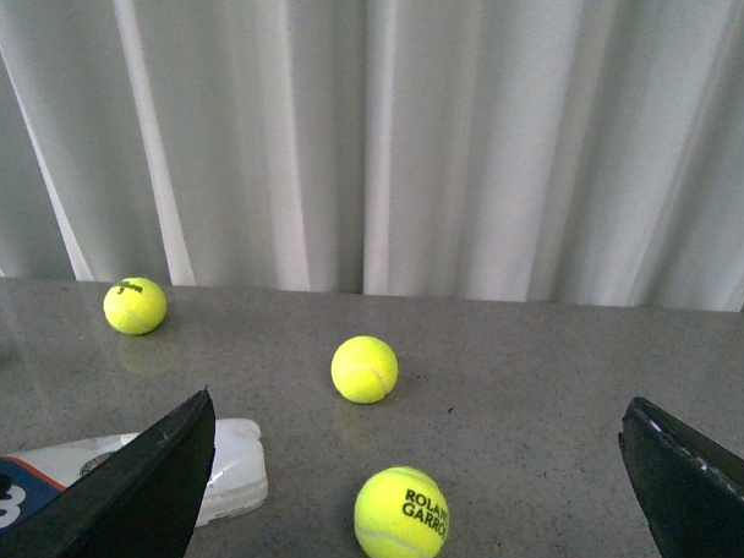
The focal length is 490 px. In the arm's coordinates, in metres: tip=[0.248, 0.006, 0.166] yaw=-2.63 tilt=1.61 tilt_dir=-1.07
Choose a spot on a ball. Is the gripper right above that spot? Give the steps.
Ball: at (400, 518)
Spot straight below the gripper: below the image
Offset right in the image ~ 0.008 m
Offset up in the image ~ 0.140 m
Image right, in the arm's axes = (cos(yaw), sin(yaw)) = (cos(-2.63), sin(-2.63)) = (-0.872, -0.490)
Image up, in the arm's axes = (-sin(yaw), cos(yaw)) = (0.490, -0.872)
Move = offset right * image right + offset up * image up = 0.008 * (-0.872, -0.490) + 0.140 * (0.490, -0.872) = (0.062, -0.126) m
New position = tip + move = (0.248, 0.006) + (0.062, -0.126) = (0.310, -0.120) m
Length of the move = sqrt(0.062**2 + (-0.126)**2) = 0.140 m
Lined up (within 0.02 m)? 0.140 >= 0.02, so no
